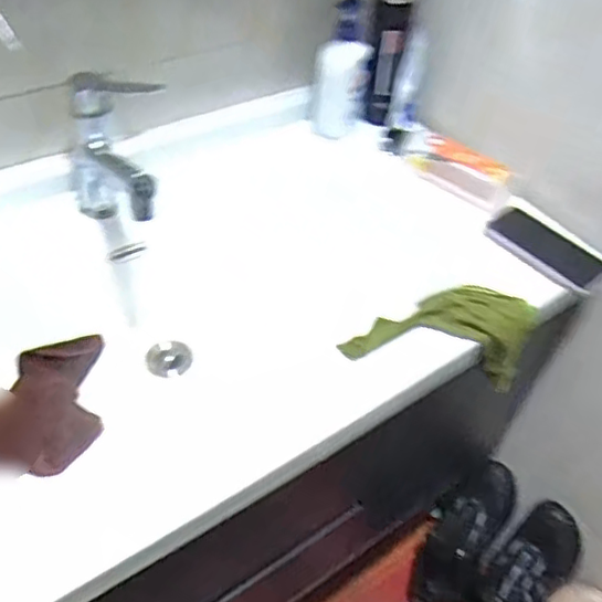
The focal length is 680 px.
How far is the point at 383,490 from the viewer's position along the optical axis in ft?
4.369

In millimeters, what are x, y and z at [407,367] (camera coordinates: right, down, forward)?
(129, 80, 819)

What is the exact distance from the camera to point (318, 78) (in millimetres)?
999

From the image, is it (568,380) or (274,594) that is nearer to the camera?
(568,380)

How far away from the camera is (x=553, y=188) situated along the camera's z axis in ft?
4.067

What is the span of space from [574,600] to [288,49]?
40.34 inches

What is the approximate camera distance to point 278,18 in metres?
0.924

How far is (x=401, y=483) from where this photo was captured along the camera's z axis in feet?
4.367

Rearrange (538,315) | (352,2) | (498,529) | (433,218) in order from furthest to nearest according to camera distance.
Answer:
(498,529)
(433,218)
(352,2)
(538,315)

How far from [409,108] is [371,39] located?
4.78 inches

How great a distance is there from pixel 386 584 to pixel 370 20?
39.64 inches

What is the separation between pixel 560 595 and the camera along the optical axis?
1.179 meters

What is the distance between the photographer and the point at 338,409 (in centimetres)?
87.5

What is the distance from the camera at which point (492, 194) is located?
0.952 metres

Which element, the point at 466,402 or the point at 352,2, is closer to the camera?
the point at 352,2

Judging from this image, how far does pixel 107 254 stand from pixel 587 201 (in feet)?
2.974

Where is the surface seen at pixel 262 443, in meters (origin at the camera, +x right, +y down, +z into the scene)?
(-0.051, 0.187, 0.898)

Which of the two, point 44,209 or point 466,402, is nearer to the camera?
point 44,209

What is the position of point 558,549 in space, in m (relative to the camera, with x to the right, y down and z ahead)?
(0.446, 0.430, 1.173)

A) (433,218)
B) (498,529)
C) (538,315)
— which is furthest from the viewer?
(498,529)

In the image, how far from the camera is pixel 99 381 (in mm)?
872

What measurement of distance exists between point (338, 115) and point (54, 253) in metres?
0.463

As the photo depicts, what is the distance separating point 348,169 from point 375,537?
0.719m
